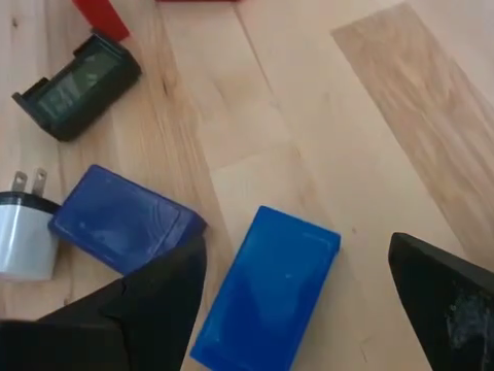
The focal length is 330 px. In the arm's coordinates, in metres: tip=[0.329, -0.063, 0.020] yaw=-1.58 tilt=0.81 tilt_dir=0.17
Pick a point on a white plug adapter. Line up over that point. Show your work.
White plug adapter: pixel (4, 235)
Going straight down, the gripper lands at: (307, 257)
Error right in the image ≈ -0.120 m
Error up in the image ≈ 0.011 m
Image right, in the arm's axes = (cos(yaw), sin(yaw)) = (cos(-1.58), sin(-1.58)) = (-0.009, -1.000)
Image up, in the arm's axes = (-sin(yaw), cos(yaw)) = (1.000, -0.009)
Move = error right × image right + error up × image up = -0.120 × (-0.009, -1.000) + 0.011 × (1.000, -0.009) = (0.012, 0.120) m
Goal = tip + move = (0.329, -0.063) + (0.012, 0.120) = (0.341, 0.057) m
Length of the move = √(0.012² + 0.120²) = 0.121 m
Lined up to begin with (within 0.02 m)? 0.121 ≥ 0.02, so no
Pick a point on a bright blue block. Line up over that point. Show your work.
Bright blue block: pixel (268, 289)
Going straight down, the gripper lands at: (307, 257)
Error right in the image ≈ -0.014 m
Error up in the image ≈ -0.011 m
Image right, in the arm's axes = (cos(yaw), sin(yaw)) = (cos(-1.58), sin(-1.58)) = (-0.009, -1.000)
Image up, in the arm's axes = (-sin(yaw), cos(yaw)) = (1.000, -0.009)
Move = error right × image right + error up × image up = -0.014 × (-0.009, -1.000) + (-0.011) × (1.000, -0.009) = (-0.011, 0.014) m
Goal = tip + move = (0.329, -0.063) + (-0.011, 0.014) = (0.318, -0.049) m
Length of the move = √((-0.011)² + 0.014²) = 0.018 m
Lined up to begin with (within 0.02 m)? 0.018 < 0.02, so yes
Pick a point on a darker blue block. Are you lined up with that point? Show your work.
Darker blue block: pixel (124, 220)
Going straight down, the gripper lands at: (307, 257)
Error right in the image ≈ -0.076 m
Error up in the image ≈ 0.019 m
Image right, in the arm's axes = (cos(yaw), sin(yaw)) = (cos(-1.58), sin(-1.58)) = (-0.009, -1.000)
Image up, in the arm's axes = (-sin(yaw), cos(yaw)) = (1.000, -0.009)
Move = error right × image right + error up × image up = -0.076 × (-0.009, -1.000) + 0.019 × (1.000, -0.009) = (0.020, 0.076) m
Goal = tip + move = (0.329, -0.063) + (0.020, 0.076) = (0.349, 0.013) m
Length of the move = √(0.020² + 0.076²) = 0.079 m
Lined up (within 0.02 m)? 0.079 ≥ 0.02, so no
